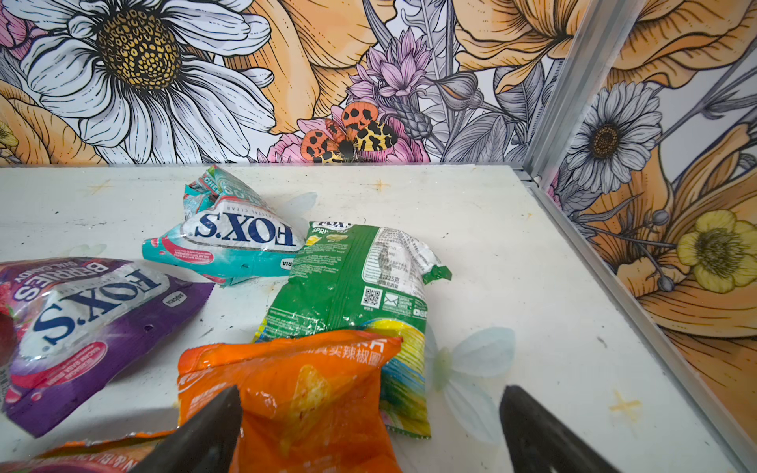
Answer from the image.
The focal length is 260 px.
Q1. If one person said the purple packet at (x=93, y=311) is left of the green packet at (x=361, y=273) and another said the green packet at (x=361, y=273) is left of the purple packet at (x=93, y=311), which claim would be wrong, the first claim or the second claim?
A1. the second claim

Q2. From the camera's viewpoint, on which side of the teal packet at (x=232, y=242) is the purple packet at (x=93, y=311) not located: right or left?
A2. right

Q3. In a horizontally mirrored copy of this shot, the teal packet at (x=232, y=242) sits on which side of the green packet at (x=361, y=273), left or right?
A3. right

